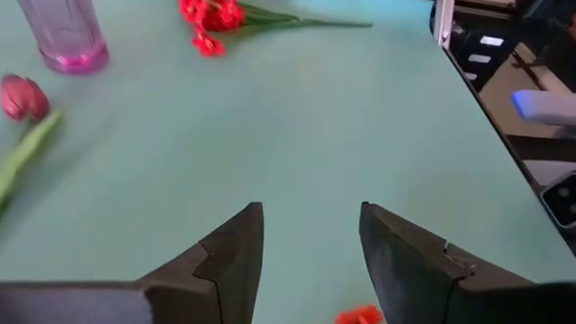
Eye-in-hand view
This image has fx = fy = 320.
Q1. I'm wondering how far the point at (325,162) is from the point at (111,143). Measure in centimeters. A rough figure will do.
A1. 21 centimeters

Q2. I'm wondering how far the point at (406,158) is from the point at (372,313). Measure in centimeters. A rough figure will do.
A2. 18 centimeters

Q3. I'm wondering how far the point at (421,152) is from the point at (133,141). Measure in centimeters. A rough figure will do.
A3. 30 centimeters

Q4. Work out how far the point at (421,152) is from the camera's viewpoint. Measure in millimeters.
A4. 358 millimeters

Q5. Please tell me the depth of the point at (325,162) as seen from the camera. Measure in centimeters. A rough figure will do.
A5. 32 centimeters

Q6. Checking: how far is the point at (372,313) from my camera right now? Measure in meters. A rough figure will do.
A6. 0.22 meters

